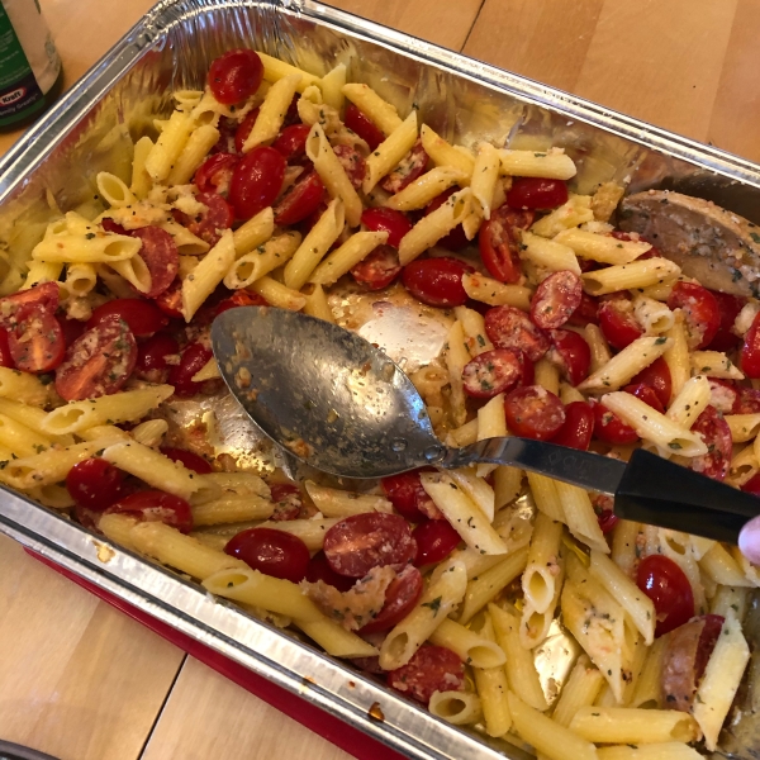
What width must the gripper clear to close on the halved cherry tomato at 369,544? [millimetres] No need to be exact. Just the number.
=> 17
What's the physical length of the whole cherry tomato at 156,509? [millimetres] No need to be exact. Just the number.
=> 25
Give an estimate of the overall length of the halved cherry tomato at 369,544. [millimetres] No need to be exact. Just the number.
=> 27
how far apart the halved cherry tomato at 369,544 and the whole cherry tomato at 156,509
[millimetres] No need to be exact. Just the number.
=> 65
